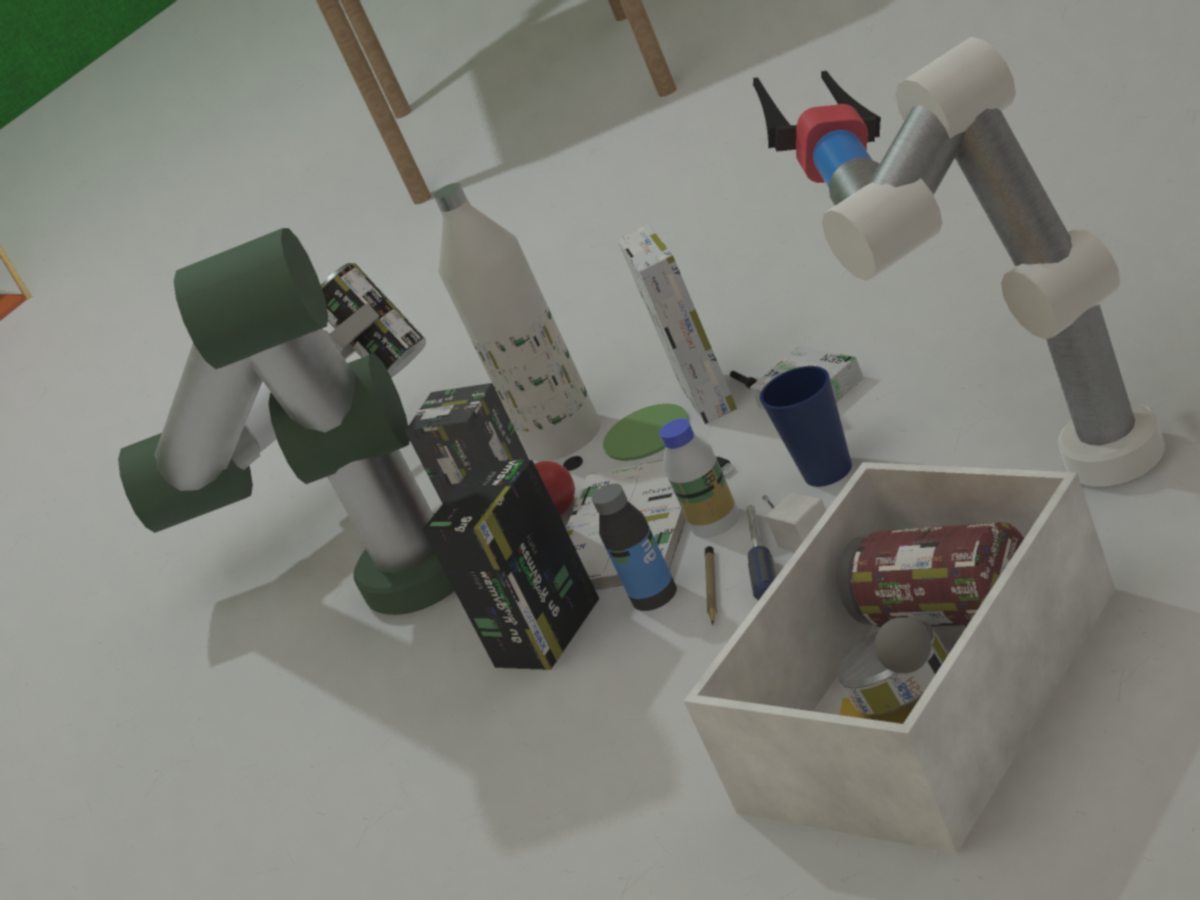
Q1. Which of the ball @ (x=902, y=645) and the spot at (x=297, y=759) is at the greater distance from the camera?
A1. The spot at (x=297, y=759) lies farther out.

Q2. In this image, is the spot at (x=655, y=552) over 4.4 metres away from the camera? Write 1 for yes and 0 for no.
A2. 0

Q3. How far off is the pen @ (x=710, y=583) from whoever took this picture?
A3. Its depth is about 1.94 metres.

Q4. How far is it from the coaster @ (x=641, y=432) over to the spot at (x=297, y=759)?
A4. approx 0.51 metres

